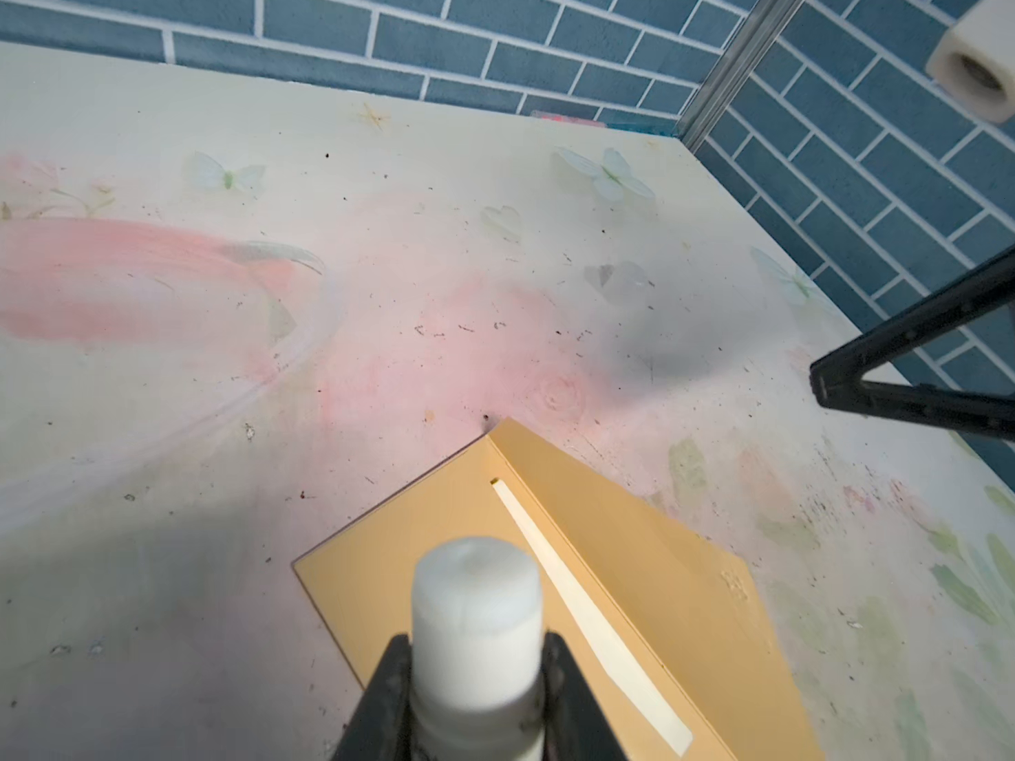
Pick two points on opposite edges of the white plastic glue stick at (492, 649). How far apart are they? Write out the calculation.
Real span ≈ 2.2 cm
Endpoints: (412, 649), (541, 649)
Apparent span = 541 - 412 = 129 px
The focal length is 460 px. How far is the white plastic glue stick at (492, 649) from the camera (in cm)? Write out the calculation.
Depth = focal length × real span / apparent span = 460 × 2.2 / 129 = 7.8 cm
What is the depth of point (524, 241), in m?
0.365
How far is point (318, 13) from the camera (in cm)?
37.5
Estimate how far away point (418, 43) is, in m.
0.425
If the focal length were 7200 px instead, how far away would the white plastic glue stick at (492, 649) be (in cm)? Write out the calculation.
Depth = focal length × real span / apparent span = 7200 × 2.2 / 129 = 122.8 cm
